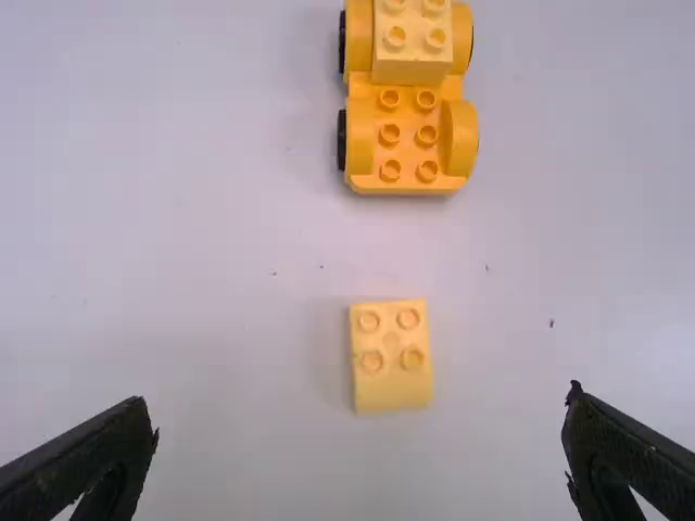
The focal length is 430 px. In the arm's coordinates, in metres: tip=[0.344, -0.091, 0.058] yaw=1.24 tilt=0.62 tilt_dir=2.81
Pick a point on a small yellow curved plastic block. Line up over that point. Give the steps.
Small yellow curved plastic block: pixel (391, 354)
Going straight down, the gripper lands at: (358, 381)
Gap right in the image ≈ 0.013 m
Gap up in the image ≈ 0.011 m
Image right, in the arm's axes = (cos(yaw), sin(yaw)) = (cos(1.24), sin(1.24)) = (0.325, 0.946)
Image up, in the arm's axes = (-sin(yaw), cos(yaw)) = (-0.946, 0.325)
Move = gap right · image right + gap up · image up = 0.013 · (0.325, 0.946) + 0.011 · (-0.946, 0.325) = (-0.006, 0.016) m
Target = tip + move = (0.344, -0.091) + (-0.006, 0.016) = (0.338, -0.075) m
Distance to move = √((-0.006)² + 0.016²) = 0.017 m
Lined up already (within 0.02 m)? 0.017 < 0.02, so yes
